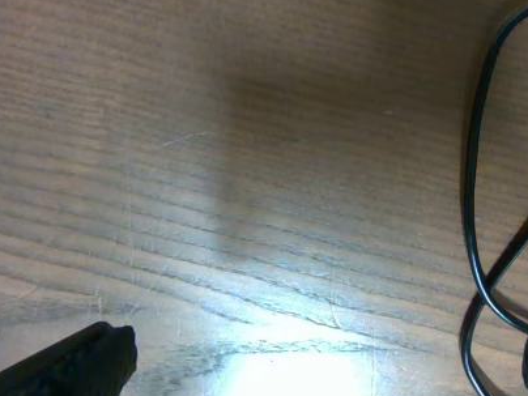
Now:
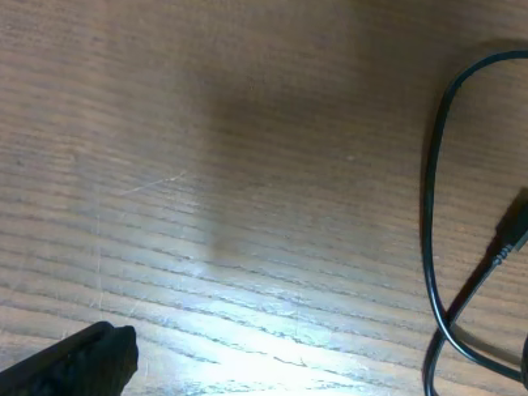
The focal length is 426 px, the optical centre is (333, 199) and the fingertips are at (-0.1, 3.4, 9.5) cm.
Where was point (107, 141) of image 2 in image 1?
[136, 94]
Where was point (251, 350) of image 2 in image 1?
[284, 311]
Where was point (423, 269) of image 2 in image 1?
[464, 231]
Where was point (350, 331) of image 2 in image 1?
[386, 293]
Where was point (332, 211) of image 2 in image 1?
[369, 168]
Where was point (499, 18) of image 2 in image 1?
out of view
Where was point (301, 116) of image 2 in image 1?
[336, 68]
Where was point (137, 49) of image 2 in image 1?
out of view
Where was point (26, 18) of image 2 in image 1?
out of view
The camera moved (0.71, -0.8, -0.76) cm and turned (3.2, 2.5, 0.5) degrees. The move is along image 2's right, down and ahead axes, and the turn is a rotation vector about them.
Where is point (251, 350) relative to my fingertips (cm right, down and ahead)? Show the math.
In image 1: (284, 311)
Lens distortion: small
Without the rotation = (284, 311) rotated by (-3.2, -2.5, -0.5) degrees = (265, 338)
Disparity in x = 265 − 251 = 14 px
Pixels from centre = 265 − 333 = -68 px
Depth = (focal length × move right − pixels from centre × move ahead) / disparity = (426 × 0.71 − (-68) × (-0.76)) / 14 = (302.46 − 51.68) / 14 = 250.78 / 14 = 17.9 cm
Right of the camera = (x − centre x) × depth / focal length = (251 − 333) × 17.9 / 426 = -3.4 cm
Down from the camera = (y − centre y) × depth / focal length = (350 − 199) × 17.9 / 426 = 6.3 cm
Offset = (right, down, depth) − fingertips = (-3.4, 6.3, 17.9) − (-0.1, 3.4, 9.5) = (-3.3, 2.9, 8.4) cm
Between the fingers? no
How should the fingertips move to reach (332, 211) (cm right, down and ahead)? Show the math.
In image 1: (369, 168)
Lens distortion: small
Without the rotation = (369, 168) rotated by (-3.2, -2.5, -0.5) degrees = (350, 192)
Disparity in y = 192 − 211 = -19 px
Pixels from centre = 192 − 199 = -7 px
Depth = (focal length × move down − pixels from centre × move ahead) / disparity = (426 × (-0.8) − (-7) × (-0.76)) / (-19) = (-340.8 − 5.32) / (-19) = -346.12 / (-19) = 18.2 cm
Right of the camera = (x − centre x) × depth / focal length = (332 − 333) × 18.2 / 426 = 0.0 cm
Down from the camera = (y − centre y) × depth / focal length = (211 − 199) × 18.2 / 426 = 0.5 cm
Offset = (right, down, depth) − fingertips = (0.0, 0.5, 18.2) − (-0.1, 3.4, 9.5) = (0.1, -2.9, 8.7) cm
Between the fingers? no
